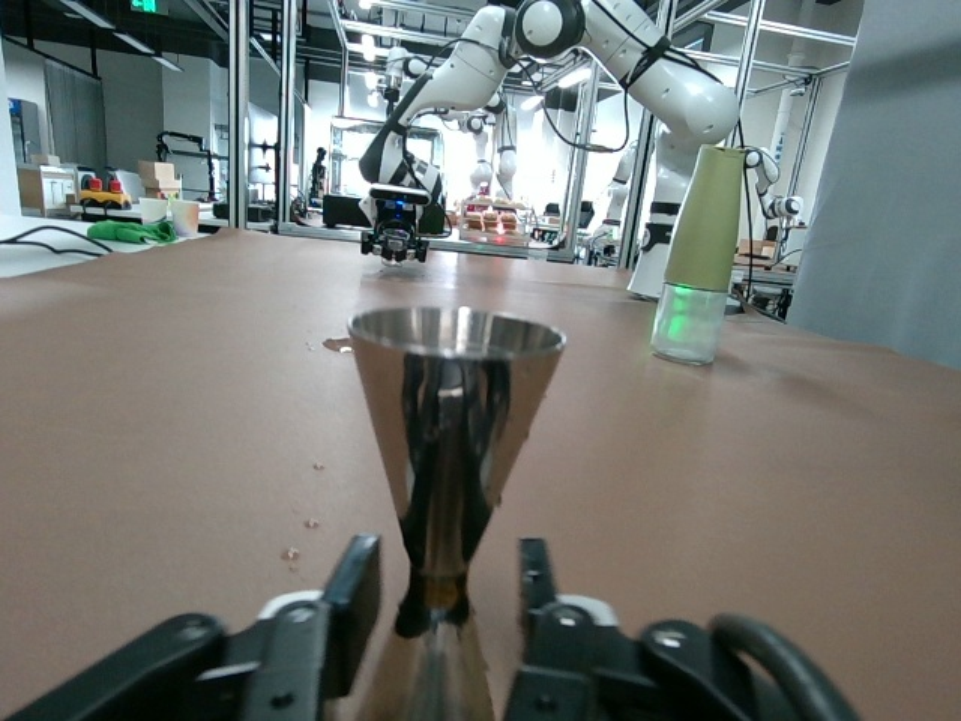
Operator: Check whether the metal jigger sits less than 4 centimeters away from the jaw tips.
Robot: no
